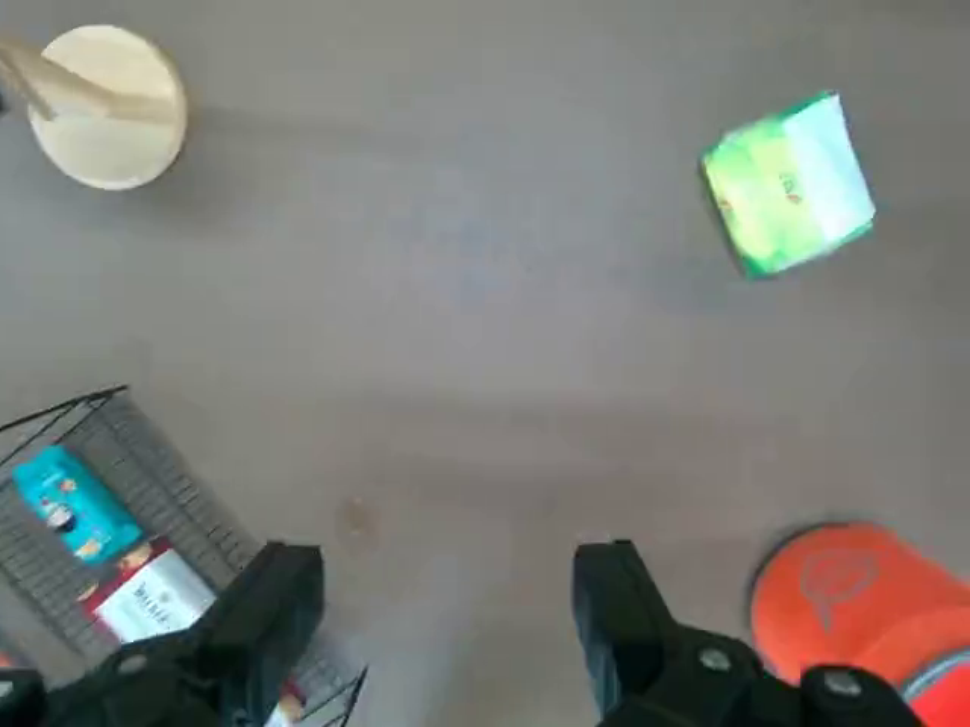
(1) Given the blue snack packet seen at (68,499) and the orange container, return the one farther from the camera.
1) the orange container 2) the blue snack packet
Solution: 2) the blue snack packet
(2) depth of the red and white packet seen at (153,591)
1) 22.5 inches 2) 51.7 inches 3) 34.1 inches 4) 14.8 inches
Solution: 1) 22.5 inches
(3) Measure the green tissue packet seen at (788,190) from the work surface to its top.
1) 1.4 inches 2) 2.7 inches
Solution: 2) 2.7 inches
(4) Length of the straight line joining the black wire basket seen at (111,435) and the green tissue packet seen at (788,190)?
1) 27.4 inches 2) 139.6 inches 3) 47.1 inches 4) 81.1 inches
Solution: 1) 27.4 inches
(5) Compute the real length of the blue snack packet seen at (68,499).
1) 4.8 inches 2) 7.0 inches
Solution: 1) 4.8 inches
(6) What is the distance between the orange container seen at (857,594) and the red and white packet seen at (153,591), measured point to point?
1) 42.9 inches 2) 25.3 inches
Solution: 2) 25.3 inches
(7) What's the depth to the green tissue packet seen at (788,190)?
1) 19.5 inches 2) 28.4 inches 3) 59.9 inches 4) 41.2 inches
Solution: 1) 19.5 inches
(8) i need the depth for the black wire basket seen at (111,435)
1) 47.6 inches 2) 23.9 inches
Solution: 2) 23.9 inches
